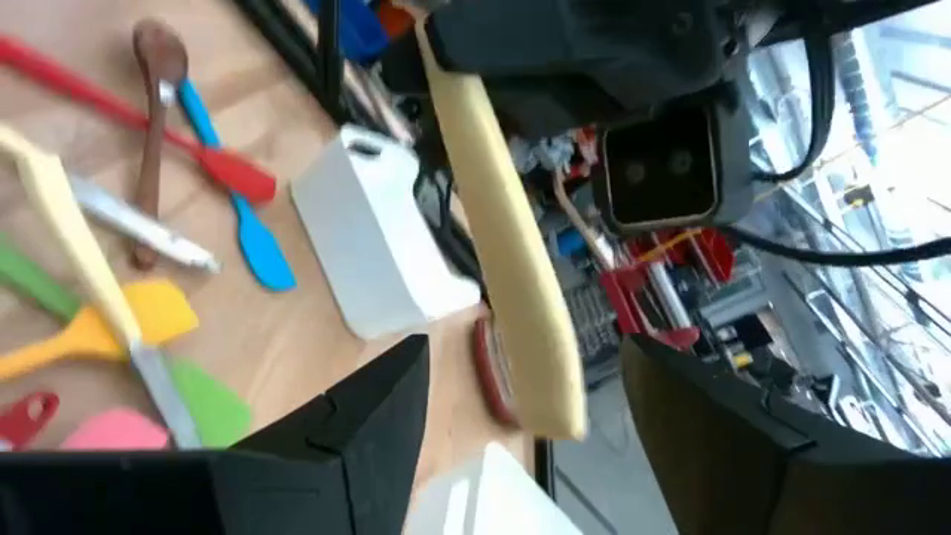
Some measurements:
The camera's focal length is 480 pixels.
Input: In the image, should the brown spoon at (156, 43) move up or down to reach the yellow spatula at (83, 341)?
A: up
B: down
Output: B
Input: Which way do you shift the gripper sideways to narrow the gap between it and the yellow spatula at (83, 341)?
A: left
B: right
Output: A
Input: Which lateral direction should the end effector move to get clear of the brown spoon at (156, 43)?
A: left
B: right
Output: B
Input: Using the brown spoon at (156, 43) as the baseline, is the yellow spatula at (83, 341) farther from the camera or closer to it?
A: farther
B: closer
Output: B
